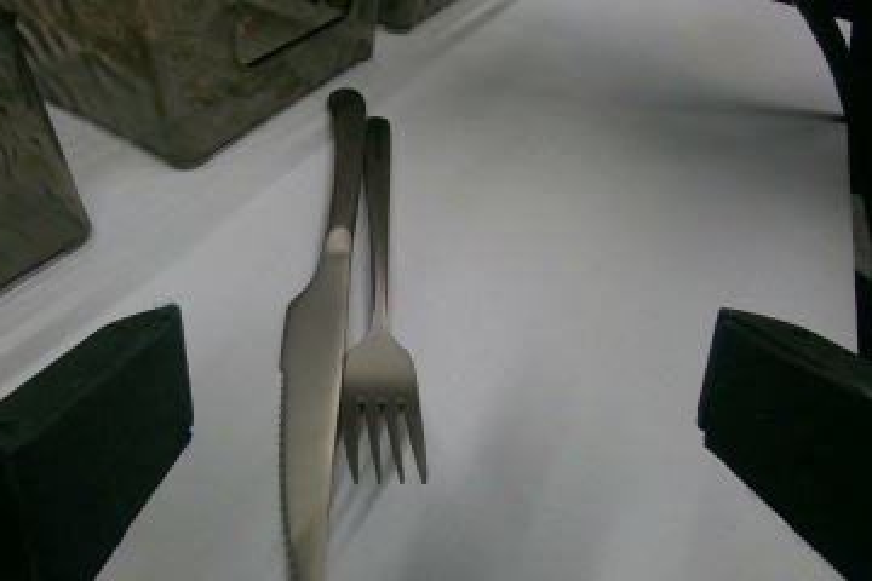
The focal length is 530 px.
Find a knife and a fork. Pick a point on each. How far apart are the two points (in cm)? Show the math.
Knife: pixel (316, 311), depth ≈ 18.1 cm
Fork: pixel (381, 383), depth ≈ 16.5 cm
Difference in the image plane ≈ 3.2 cm
Depth difference = 18.1 − 16.5 = 1.6 cm
Distance = √(difference in the image plane² + depth difference²) = √(3.2² + 1.6²) = 3.6 cm
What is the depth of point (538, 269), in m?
0.21
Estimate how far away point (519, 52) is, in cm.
33.7
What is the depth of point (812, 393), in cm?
6.4
